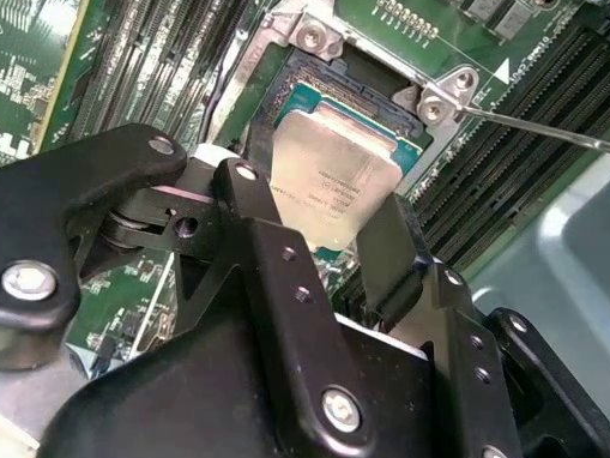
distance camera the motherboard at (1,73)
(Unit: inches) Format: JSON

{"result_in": 5.7}

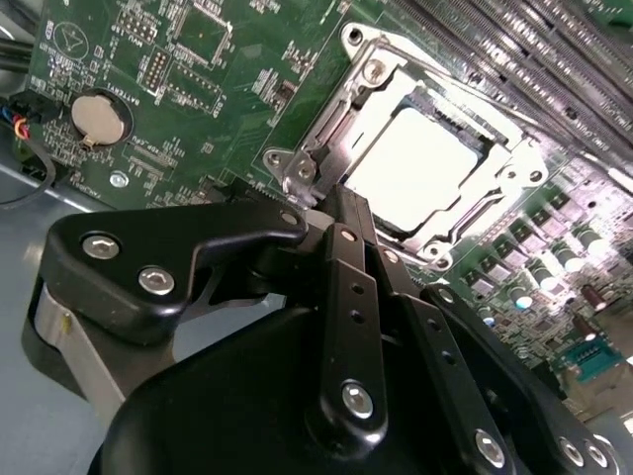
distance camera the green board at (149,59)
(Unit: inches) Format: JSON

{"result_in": 5.7}

